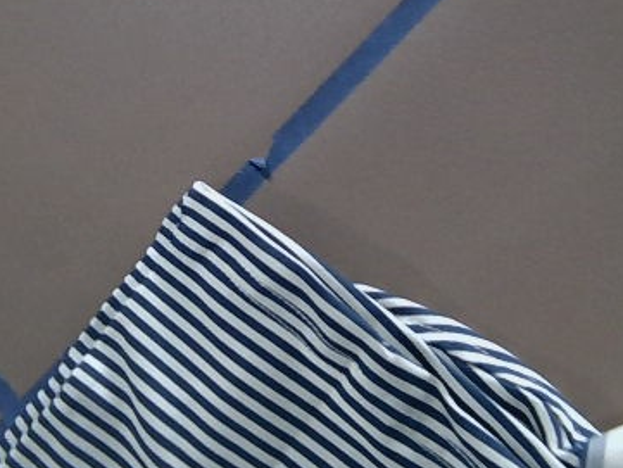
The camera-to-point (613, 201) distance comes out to 10.3 inches.
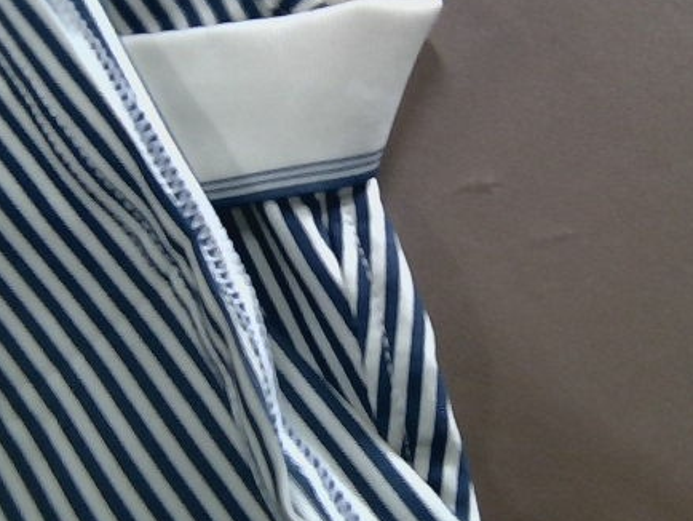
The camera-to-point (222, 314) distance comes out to 5.7 inches.
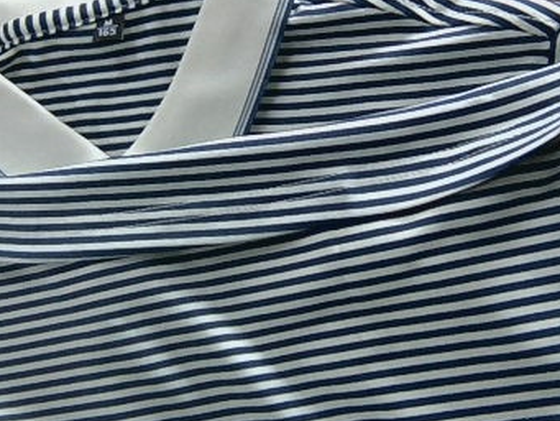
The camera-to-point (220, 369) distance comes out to 13.0 inches.
